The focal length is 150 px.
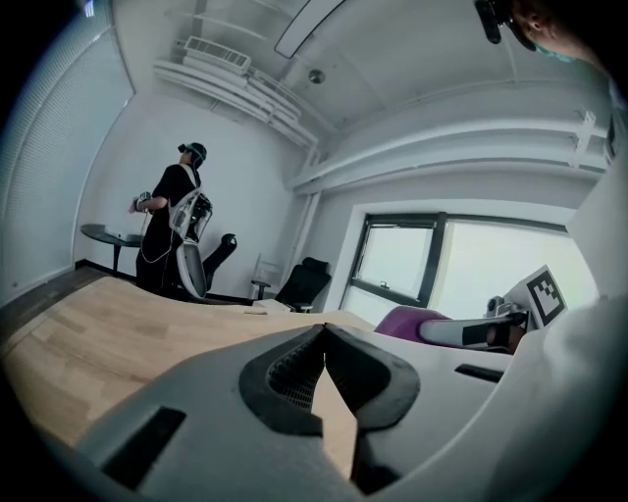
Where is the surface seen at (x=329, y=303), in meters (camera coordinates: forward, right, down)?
(1.674, 0.113, 0.601)

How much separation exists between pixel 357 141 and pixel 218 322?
7.761 ft

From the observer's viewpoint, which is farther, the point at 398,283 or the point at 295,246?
the point at 295,246

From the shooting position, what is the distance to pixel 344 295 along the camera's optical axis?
179.8 centimetres

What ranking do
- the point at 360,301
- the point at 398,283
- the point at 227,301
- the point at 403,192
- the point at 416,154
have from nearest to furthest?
the point at 416,154 → the point at 403,192 → the point at 398,283 → the point at 360,301 → the point at 227,301

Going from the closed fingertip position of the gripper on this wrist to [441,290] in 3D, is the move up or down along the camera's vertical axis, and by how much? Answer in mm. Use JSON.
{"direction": "down", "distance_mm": 293}

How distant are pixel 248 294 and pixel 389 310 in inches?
76.53

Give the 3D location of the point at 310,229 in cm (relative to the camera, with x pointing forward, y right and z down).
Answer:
(227.8, -13.8, -34.2)

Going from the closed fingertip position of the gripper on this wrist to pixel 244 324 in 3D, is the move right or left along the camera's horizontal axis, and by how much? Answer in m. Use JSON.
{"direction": "left", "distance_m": 0.289}

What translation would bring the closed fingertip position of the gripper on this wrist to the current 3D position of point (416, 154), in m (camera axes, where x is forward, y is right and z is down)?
(0.776, 0.723, -0.792)

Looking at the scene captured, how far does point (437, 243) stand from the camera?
3.715ft

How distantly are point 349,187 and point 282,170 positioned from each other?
1174 mm

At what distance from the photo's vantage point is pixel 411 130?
0.772m

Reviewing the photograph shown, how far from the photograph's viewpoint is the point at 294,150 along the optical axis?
225.4 centimetres

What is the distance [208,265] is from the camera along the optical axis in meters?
1.506

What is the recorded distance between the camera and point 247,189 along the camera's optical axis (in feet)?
6.348

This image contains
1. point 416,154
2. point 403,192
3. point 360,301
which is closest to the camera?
point 416,154

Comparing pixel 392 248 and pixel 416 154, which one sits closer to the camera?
pixel 416 154

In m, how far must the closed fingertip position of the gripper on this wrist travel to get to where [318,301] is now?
1.713

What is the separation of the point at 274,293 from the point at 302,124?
8.715ft

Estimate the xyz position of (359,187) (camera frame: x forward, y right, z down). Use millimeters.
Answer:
(1708, 491, -789)

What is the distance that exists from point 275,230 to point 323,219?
0.781 meters

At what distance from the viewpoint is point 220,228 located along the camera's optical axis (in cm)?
178.3

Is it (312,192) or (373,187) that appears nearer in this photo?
(373,187)

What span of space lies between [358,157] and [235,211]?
1701 millimetres

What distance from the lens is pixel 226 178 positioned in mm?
1728

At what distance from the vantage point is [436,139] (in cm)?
74.0
